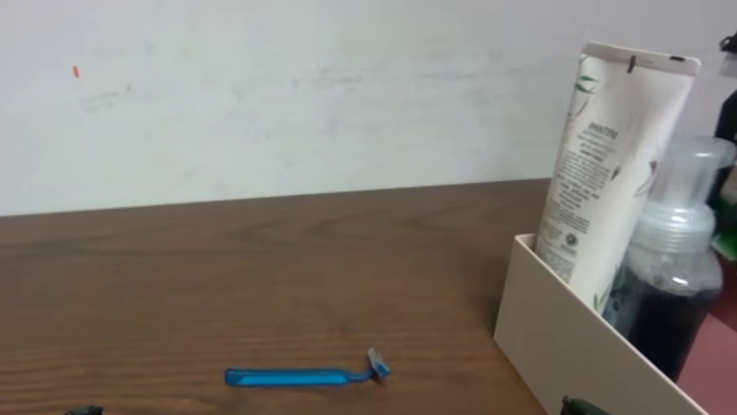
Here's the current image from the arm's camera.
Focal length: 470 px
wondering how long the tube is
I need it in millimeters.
127

